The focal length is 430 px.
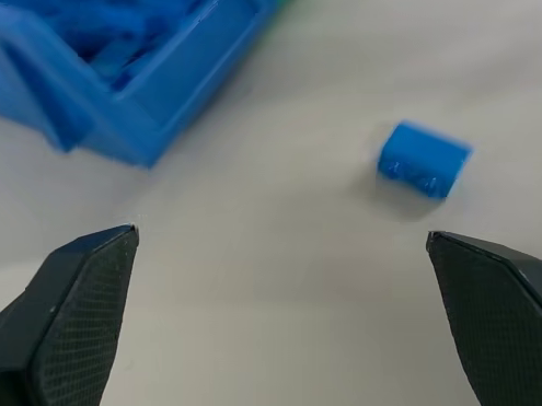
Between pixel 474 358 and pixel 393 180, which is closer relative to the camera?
pixel 474 358

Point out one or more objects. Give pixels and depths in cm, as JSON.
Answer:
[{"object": "loose block", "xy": [425, 158], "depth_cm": 18.0}]

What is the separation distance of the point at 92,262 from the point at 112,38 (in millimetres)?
208

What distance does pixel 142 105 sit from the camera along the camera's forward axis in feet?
0.586

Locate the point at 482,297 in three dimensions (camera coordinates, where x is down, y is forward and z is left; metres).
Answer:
(0.017, 0.080, -0.039)

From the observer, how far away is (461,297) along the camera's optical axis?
0.088 meters

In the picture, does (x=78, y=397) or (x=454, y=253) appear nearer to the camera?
(x=78, y=397)

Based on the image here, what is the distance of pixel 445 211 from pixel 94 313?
149mm

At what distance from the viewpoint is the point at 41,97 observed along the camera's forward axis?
0.588ft

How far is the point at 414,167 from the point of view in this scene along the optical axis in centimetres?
18.1

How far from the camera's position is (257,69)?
9.72 inches

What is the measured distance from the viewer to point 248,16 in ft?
0.721

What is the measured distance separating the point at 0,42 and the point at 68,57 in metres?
0.028

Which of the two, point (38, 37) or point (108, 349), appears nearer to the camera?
point (108, 349)

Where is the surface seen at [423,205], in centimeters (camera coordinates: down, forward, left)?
(0.1, 18.3, -6.4)

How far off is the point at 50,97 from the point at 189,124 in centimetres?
6.9

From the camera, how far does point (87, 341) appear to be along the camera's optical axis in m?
0.069

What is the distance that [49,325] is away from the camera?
0.059 m
